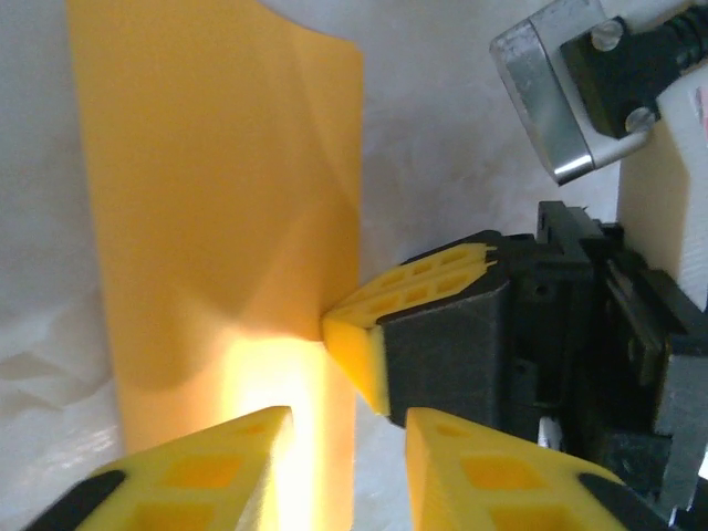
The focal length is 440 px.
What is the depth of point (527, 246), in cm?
13.3
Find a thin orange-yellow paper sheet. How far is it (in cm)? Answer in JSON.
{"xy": [219, 107], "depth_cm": 12.5}
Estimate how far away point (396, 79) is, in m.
0.156
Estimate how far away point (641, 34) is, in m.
0.087
